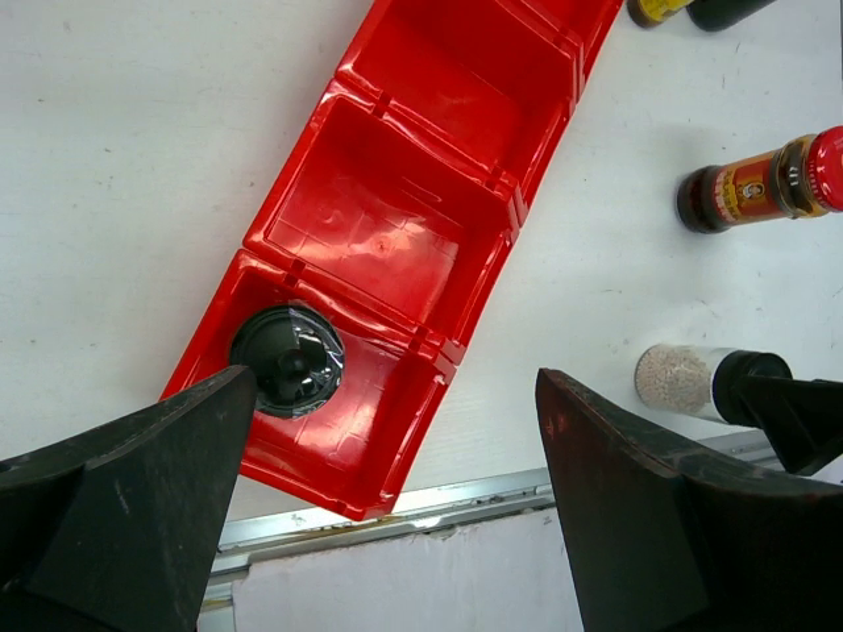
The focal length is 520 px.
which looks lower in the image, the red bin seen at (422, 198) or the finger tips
The finger tips
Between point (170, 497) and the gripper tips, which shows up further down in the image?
Point (170, 497)
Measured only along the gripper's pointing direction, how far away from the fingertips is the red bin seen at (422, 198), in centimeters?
25.0 centimeters
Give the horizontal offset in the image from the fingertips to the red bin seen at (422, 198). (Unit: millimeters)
Right by 12 millimeters
